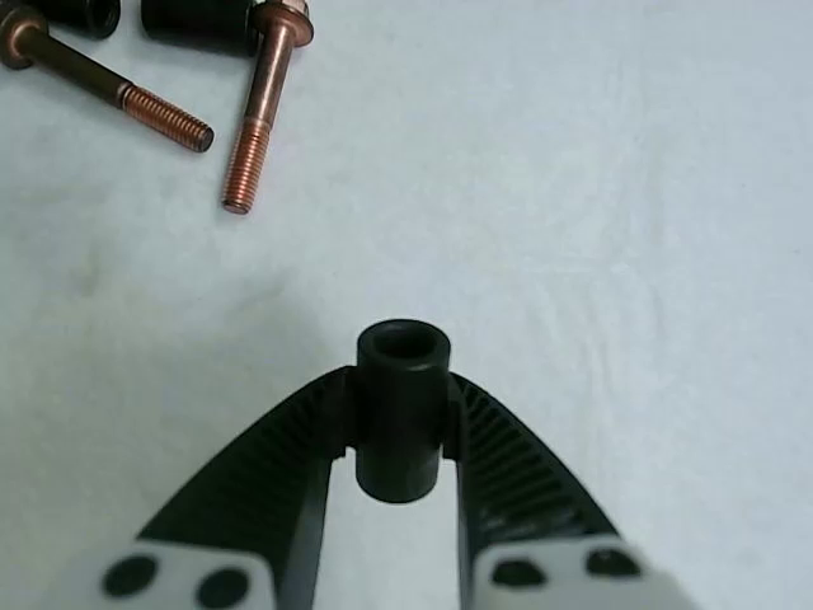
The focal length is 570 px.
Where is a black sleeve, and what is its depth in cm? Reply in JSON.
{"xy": [403, 407], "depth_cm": 12.0}
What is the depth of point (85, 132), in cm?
18.6
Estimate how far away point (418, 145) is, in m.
0.20
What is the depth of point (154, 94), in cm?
19.2
